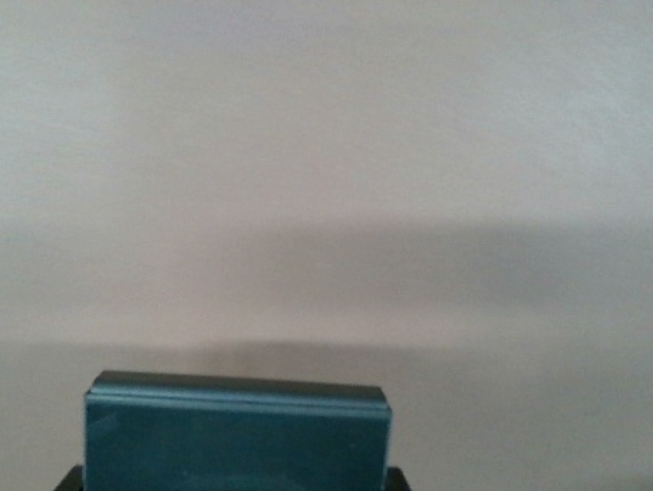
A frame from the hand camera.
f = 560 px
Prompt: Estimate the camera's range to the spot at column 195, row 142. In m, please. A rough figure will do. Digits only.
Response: 0.19

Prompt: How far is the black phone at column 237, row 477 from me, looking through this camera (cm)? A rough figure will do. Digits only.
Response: 13

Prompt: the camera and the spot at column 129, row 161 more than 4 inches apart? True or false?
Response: true

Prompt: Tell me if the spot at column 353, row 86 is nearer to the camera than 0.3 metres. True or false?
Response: true

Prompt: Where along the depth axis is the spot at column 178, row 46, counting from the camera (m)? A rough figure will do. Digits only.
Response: 0.19

